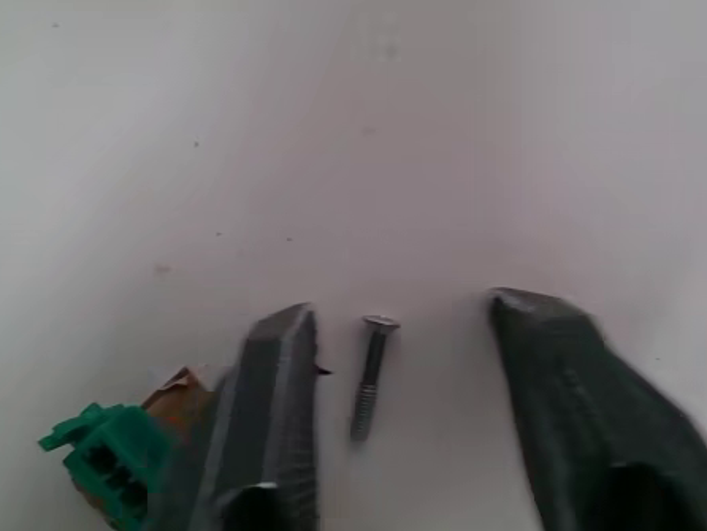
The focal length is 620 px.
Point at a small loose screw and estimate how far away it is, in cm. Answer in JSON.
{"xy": [374, 373], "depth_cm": 9.8}
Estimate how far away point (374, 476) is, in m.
0.096
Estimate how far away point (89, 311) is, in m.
0.102
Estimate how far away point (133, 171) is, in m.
0.103
